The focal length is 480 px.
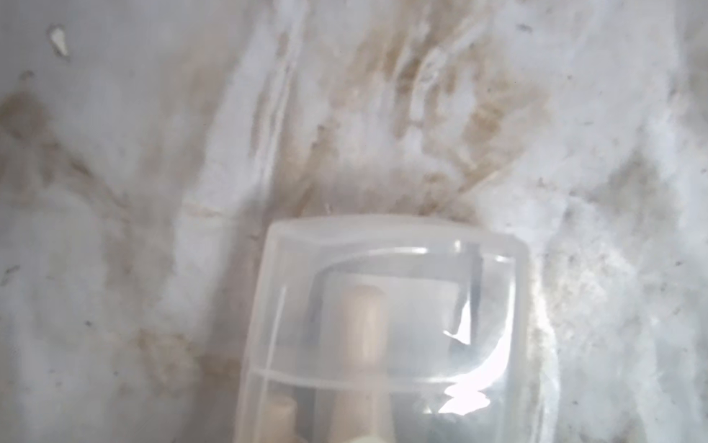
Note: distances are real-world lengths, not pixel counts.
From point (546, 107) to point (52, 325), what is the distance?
0.297 feet

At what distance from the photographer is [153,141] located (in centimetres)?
7.9

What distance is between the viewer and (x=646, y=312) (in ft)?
0.31

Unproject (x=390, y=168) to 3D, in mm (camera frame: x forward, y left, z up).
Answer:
(85, -6, 8)

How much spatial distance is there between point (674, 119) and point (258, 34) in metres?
0.07

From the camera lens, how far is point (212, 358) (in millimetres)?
81

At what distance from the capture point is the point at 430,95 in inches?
3.39

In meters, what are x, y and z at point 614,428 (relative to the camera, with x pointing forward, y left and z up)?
(0.094, -0.051, -0.038)

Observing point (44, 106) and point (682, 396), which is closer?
point (44, 106)

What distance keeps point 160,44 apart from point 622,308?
0.09 metres

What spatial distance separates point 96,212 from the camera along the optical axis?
78 millimetres

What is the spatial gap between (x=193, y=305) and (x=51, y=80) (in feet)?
0.13

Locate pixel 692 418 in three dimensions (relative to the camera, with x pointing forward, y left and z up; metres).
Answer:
(0.097, -0.066, -0.037)

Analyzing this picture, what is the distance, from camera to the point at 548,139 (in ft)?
0.29

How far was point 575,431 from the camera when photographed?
93 mm

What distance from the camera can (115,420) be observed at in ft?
0.26

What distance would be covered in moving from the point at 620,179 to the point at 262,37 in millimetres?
65

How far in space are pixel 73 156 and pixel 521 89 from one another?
0.244ft

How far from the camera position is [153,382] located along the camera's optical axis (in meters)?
0.08
